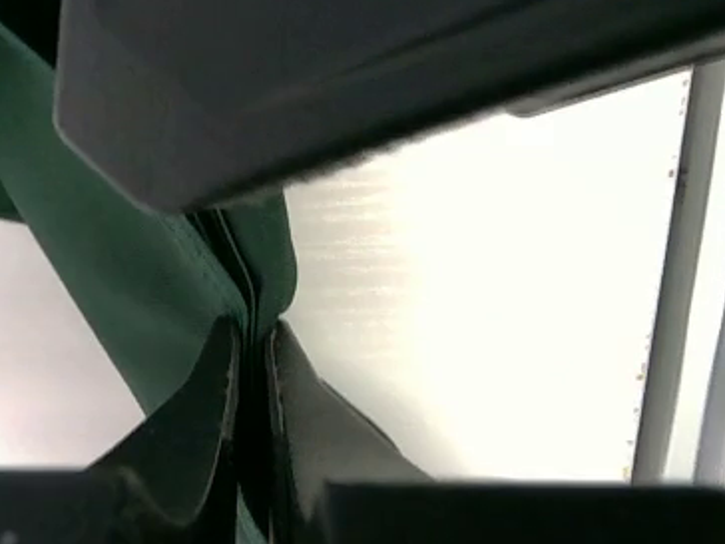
Is the distance from the camera to the surface at x=371, y=461 greater than the distance to the surface at x=100, y=301? Return JSON.
=> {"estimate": false}
please estimate depth for the surface at x=488, y=256
Measure in mm. Return JSON.
=> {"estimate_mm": 217}
Looking at this photo, what's the depth of the surface at x=94, y=234 in mm? Return JSON.
=> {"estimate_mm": 152}
What's the camera depth reading for the surface at x=596, y=232 in mm? Return JSON.
=> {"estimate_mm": 220}
From this vantage point, how far off is the surface at x=409, y=150 in mm? Return JSON.
=> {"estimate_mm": 204}
what is distance of the surface at x=682, y=180 to the camera
Measure in mm. Return JSON.
=> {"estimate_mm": 218}
What's the straight distance from the surface at x=682, y=180 over to the surface at x=94, y=234 in mm? Return JSON.
=> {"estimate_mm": 154}
